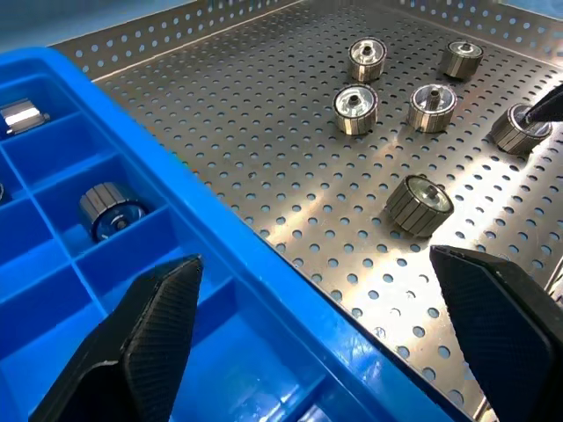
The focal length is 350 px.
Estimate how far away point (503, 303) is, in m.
0.071
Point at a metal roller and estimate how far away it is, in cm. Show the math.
Location: (419, 206)
Opposite edges: (398, 186), (439, 225)
Size in the image = √((439 − 398)² + (225 − 186)²) = 57 px
Physical size ≈ 3.7 cm
Distance from the camera = focal length × physical size ÷ size in the image = 350 × 3.7 ÷ 57 = 22.7 cm
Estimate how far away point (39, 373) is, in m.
0.169
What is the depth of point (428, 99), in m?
0.317
